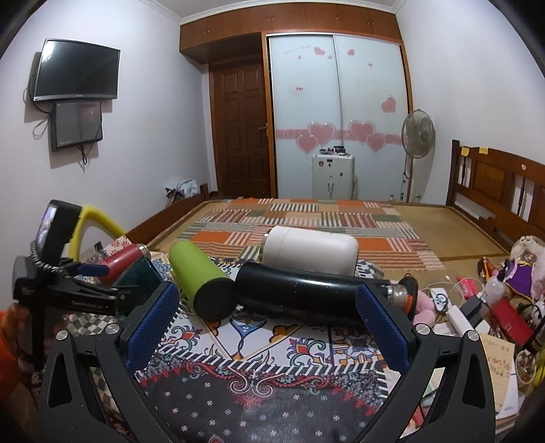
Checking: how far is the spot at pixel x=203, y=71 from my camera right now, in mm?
2315 millimeters.
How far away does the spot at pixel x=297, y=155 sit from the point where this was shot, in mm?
2059 millimeters.
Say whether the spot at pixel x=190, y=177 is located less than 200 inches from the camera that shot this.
Yes.
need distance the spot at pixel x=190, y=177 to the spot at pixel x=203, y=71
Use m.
1.625 meters.
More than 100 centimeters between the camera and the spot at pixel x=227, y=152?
Yes.
